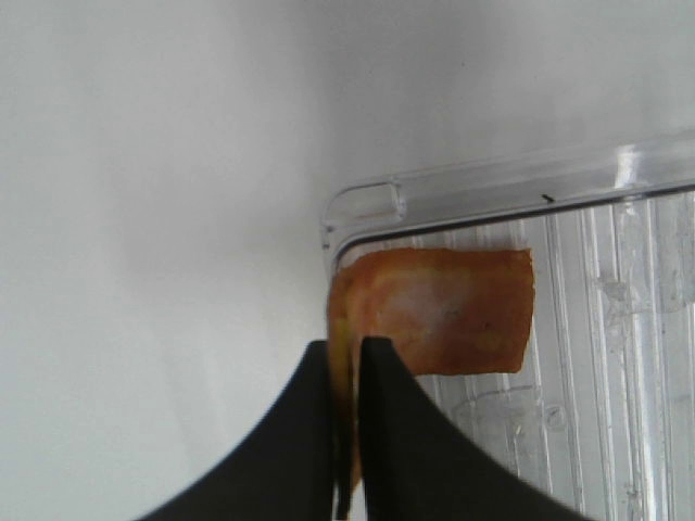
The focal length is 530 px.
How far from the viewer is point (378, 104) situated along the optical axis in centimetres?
17.3

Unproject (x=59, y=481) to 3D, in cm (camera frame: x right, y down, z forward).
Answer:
(-10.3, 8.8, 19.4)

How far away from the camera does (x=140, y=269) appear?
0.18 m

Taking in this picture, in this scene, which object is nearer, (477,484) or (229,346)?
(477,484)

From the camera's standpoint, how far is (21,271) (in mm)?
180

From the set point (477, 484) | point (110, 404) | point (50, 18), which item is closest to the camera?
point (477, 484)

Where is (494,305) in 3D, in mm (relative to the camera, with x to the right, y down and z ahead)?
(50, 23, 180)

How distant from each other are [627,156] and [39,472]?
0.758 feet

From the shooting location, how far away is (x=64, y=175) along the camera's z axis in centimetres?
17.5

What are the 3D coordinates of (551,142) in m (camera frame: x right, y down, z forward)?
(0.067, -0.031, 0.177)

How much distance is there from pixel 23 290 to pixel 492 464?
16.9cm

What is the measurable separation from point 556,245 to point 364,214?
0.07 metres

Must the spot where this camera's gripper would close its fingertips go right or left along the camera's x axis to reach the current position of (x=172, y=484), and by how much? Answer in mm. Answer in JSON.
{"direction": "left", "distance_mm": 21}

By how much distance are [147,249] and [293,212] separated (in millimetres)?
50

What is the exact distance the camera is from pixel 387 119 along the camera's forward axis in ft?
0.57

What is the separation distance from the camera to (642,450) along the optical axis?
0.20 meters

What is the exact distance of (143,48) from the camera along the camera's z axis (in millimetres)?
168

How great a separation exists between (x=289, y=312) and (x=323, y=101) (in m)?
0.07

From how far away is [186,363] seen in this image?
0.615 feet

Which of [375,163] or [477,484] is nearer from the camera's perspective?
[477,484]

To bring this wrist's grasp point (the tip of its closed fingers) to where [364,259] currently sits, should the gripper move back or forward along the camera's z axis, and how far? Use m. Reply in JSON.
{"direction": "forward", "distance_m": 0.056}

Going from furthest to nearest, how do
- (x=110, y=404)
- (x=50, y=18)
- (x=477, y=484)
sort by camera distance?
(x=110, y=404), (x=50, y=18), (x=477, y=484)

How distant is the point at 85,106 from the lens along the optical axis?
171 mm

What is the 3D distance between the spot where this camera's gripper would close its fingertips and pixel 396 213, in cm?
7.3

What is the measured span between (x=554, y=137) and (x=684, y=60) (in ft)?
0.15

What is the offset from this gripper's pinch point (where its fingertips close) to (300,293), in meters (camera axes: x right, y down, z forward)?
(-0.015, -0.012, 0.063)
